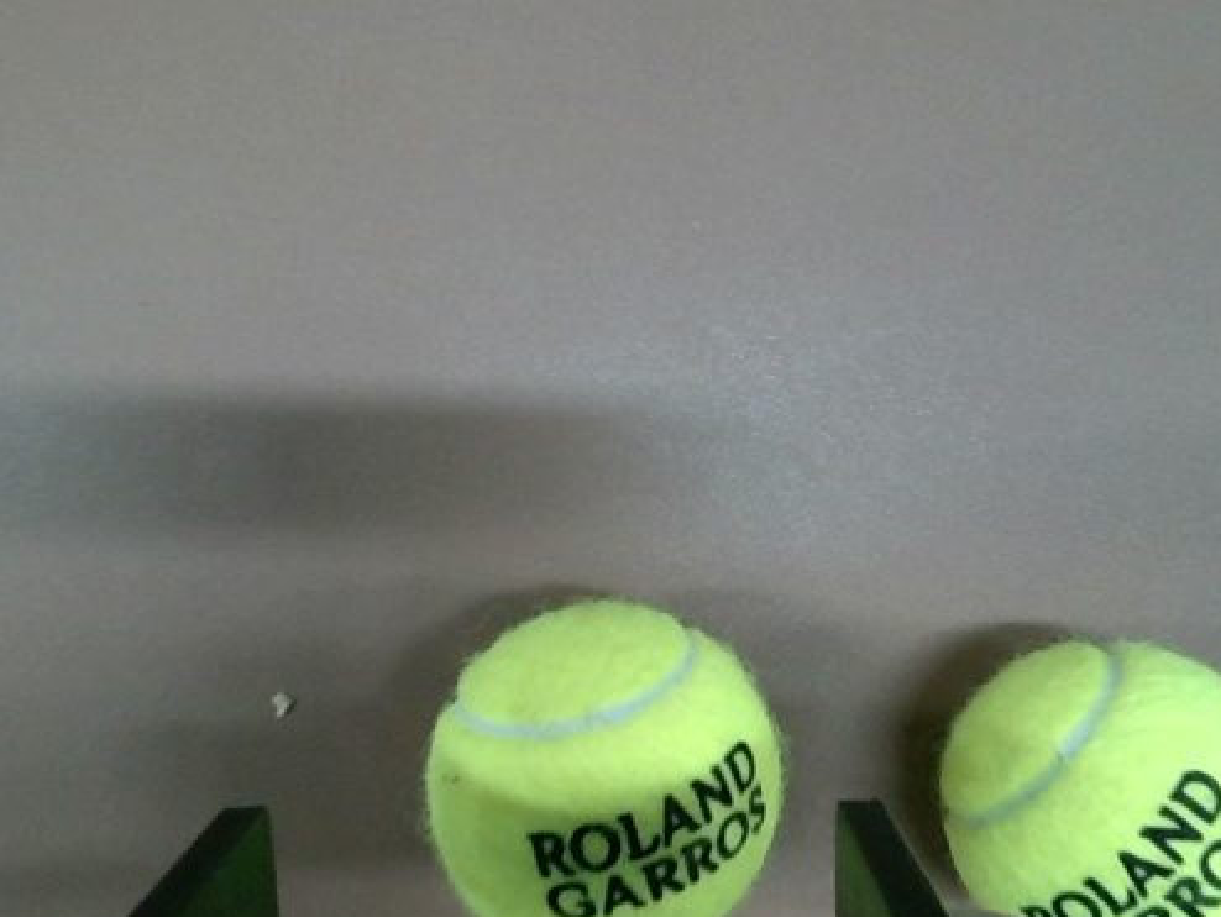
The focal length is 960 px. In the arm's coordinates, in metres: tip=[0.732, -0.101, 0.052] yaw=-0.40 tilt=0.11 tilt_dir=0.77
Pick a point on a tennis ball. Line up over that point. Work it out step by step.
Tennis ball: pixel (604, 764)
Where the gripper would land: (555, 826)
Error right in the image: about 0.008 m
Error up in the image: about 0.011 m
Image right, in the arm's axes = (cos(yaw), sin(yaw)) = (cos(-0.40), sin(-0.40)) = (0.921, -0.389)
Image up, in the arm's axes = (-sin(yaw), cos(yaw)) = (0.389, 0.921)
Move = error right * image right + error up * image up = 0.008 * (0.921, -0.389) + 0.011 * (0.389, 0.921) = (0.012, 0.007) m
New position = tip + move = (0.732, -0.101) + (0.012, 0.007) = (0.744, -0.094) m
Distance to move = sqrt(0.012^2 + 0.007^2) = 0.014 m
Lined up before moving (within 0.02 m)? 0.014 < 0.02, so yes
